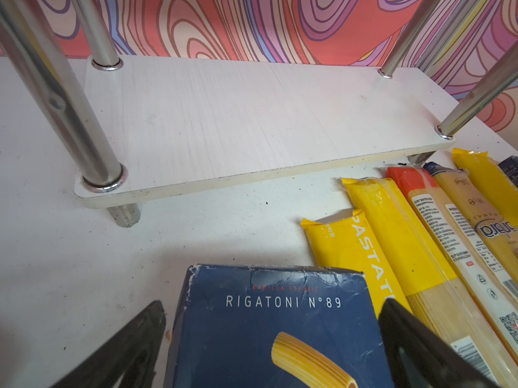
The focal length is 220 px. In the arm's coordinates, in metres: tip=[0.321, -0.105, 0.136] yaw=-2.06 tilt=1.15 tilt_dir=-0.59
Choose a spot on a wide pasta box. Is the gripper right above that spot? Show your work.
Wide pasta box: at (269, 326)
Spot straight below the gripper: (248, 335)
Error right in the picture ≈ 0.015 m
Error up in the picture ≈ 0.004 m
Picture right, in the arm's axes = (cos(yaw), sin(yaw)) = (cos(-2.06), sin(-2.06)) = (-0.470, -0.883)
Picture up, in the arm's axes = (-sin(yaw), cos(yaw)) = (0.883, -0.470)
Move = error right × picture right + error up × picture up = 0.015 × (-0.470, -0.883) + 0.004 × (0.883, -0.470) = (-0.004, -0.015) m
Goal = tip + move = (0.321, -0.105) + (-0.004, -0.015) = (0.317, -0.120) m
Length of the move = √((-0.004)² + (-0.015)²) = 0.016 m
Lined up (within 0.02 m)? 0.016 < 0.02, so yes
